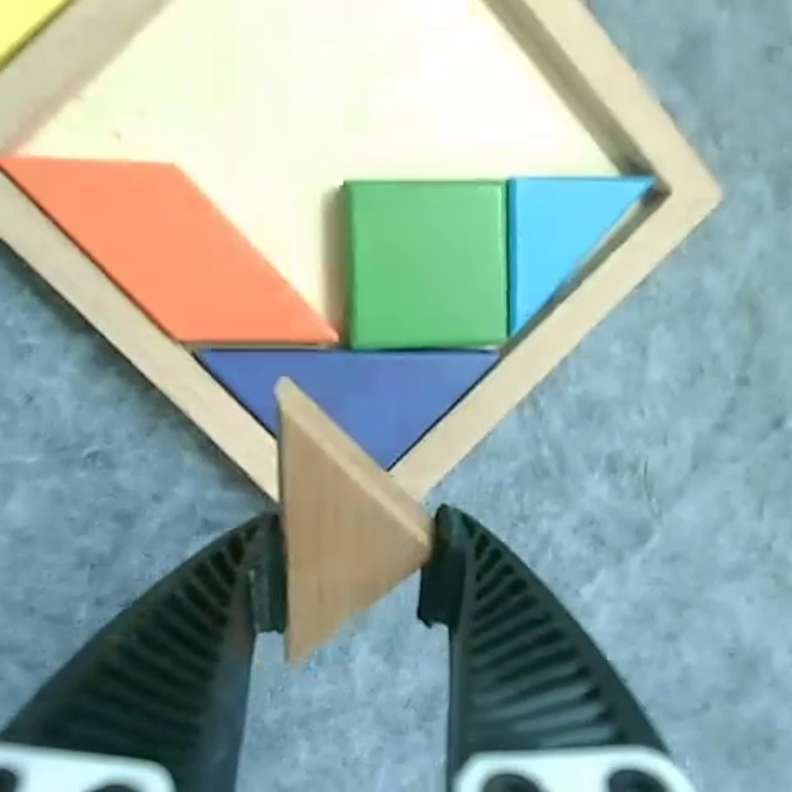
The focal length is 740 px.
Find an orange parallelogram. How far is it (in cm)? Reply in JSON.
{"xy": [162, 249], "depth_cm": 16.0}
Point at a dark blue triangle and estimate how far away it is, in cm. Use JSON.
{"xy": [360, 381], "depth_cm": 17.1}
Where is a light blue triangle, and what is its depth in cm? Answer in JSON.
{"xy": [558, 225], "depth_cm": 17.1}
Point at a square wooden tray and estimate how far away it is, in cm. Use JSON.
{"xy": [604, 103], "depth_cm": 17.3}
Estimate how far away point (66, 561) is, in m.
0.17
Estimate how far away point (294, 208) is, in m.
0.17
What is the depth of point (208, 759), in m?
0.08
